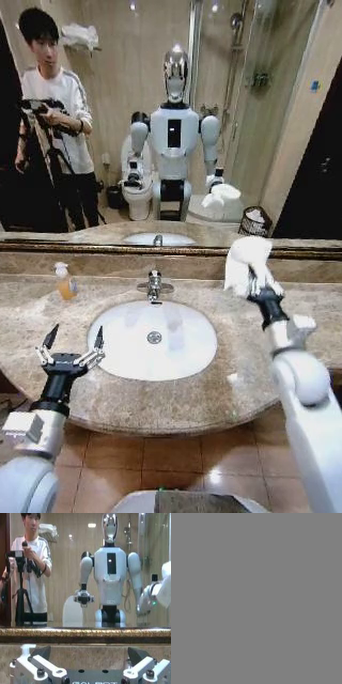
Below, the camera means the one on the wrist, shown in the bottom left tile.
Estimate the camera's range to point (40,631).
Approximately 0.64 meters
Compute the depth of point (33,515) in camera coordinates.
Approximately 1.65 meters
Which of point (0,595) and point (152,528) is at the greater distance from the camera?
Point (152,528)
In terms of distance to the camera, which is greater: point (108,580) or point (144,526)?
Point (144,526)
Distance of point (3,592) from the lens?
Approximately 1.64 meters
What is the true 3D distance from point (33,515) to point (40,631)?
Approximately 1.30 meters
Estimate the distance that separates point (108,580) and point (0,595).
Approximately 1.37 meters
